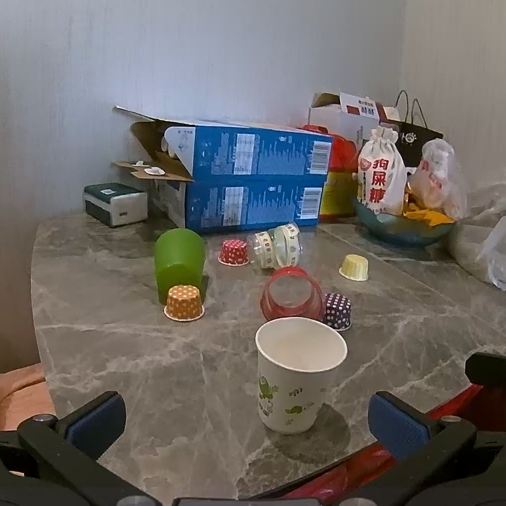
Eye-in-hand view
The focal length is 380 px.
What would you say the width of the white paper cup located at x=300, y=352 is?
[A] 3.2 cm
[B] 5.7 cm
[B] 5.7 cm
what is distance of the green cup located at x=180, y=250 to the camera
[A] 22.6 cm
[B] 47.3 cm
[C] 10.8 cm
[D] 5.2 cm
[B] 47.3 cm
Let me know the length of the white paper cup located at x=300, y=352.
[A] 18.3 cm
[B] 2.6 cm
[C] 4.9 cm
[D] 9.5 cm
[D] 9.5 cm
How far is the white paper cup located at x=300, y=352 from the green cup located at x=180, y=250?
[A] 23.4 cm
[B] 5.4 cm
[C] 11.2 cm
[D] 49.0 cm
[A] 23.4 cm
